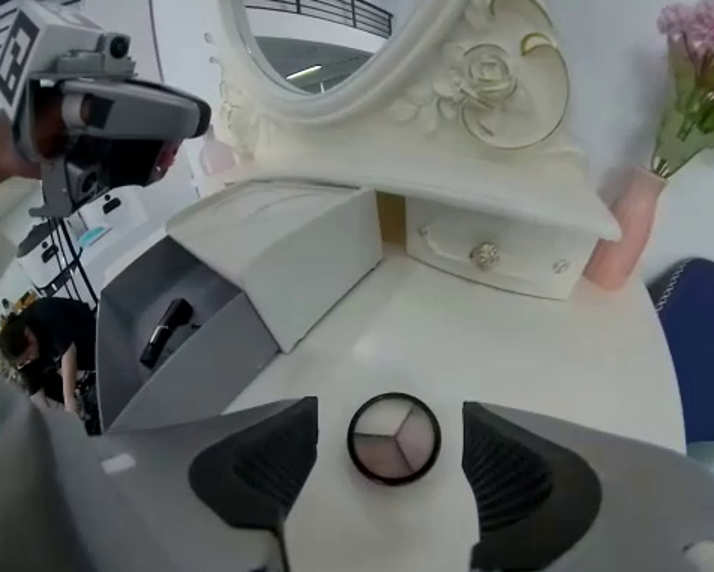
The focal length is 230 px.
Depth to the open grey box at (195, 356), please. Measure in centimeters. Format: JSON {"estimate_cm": 12.8}
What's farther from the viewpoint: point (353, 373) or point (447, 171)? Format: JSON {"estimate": "point (447, 171)"}
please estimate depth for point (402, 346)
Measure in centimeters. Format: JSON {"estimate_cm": 16.6}
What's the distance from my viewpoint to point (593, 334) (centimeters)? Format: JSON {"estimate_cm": 13.0}
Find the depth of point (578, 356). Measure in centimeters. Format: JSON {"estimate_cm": 12.1}
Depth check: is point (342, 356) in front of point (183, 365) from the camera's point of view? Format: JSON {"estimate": false}
